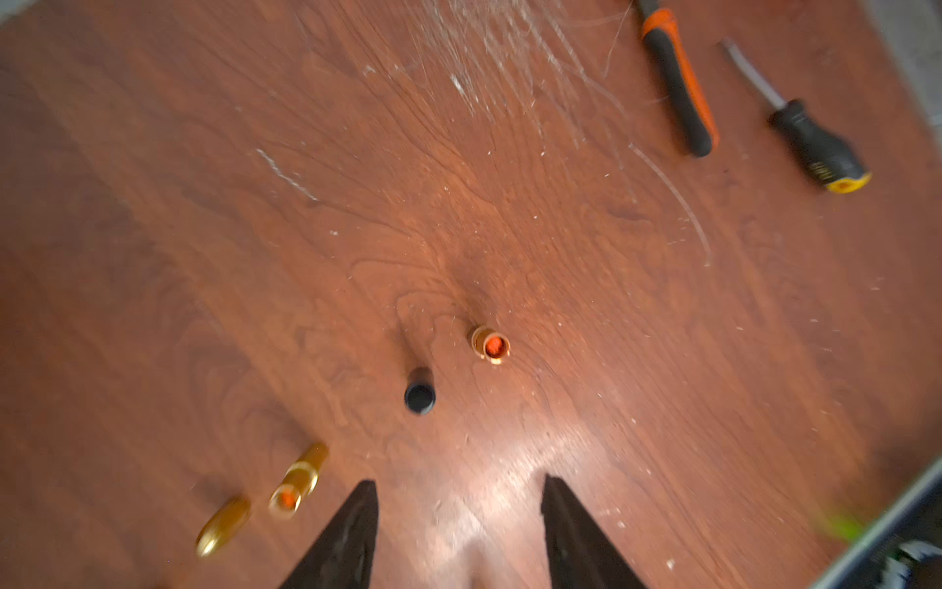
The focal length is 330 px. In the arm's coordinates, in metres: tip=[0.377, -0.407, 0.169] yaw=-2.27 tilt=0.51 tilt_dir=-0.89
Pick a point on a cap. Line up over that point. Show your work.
Cap: pixel (420, 393)
Going straight down, the gripper lands at: (441, 378)
Offset right in the picture ≈ -0.016 m
Offset up in the picture ≈ -0.001 m
Picture right, in the arm's axes = (cos(yaw), sin(yaw)) = (cos(-2.27), sin(-2.27)) = (-0.644, -0.765)
Picture up, in the arm's axes = (-sin(yaw), cos(yaw)) = (0.765, -0.644)
Move = offset right × picture right + offset up × picture up = -0.016 × (-0.644, -0.765) + (-0.001) × (0.765, -0.644) = (0.010, 0.013) m
New position = tip + move = (0.377, -0.407) + (0.010, 0.013) = (0.387, -0.394) m
Length of the move = √(0.010² + 0.013²) = 0.016 m
Lined up before moving (within 0.02 m)? 0.016 < 0.02, so yes
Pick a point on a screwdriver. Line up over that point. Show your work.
Screwdriver: pixel (815, 148)
Going straight down, the gripper lands at: (441, 378)
Offset right in the picture ≈ 0.310 m
Offset up in the picture ≈ 0.176 m
Picture right, in the arm's axes = (cos(yaw), sin(yaw)) = (cos(-2.27), sin(-2.27)) = (-0.644, -0.765)
Picture up, in the arm's axes = (-sin(yaw), cos(yaw)) = (0.765, -0.644)
Move = offset right × picture right + offset up × picture up = 0.310 × (-0.644, -0.765) + 0.176 × (0.765, -0.644) = (-0.065, -0.350) m
New position = tip + move = (0.377, -0.407) + (-0.065, -0.350) = (0.312, -0.757) m
Length of the move = √((-0.065)² + (-0.350)²) = 0.356 m
Lined up before moving (within 0.02 m)? 0.356 ≥ 0.02, so no
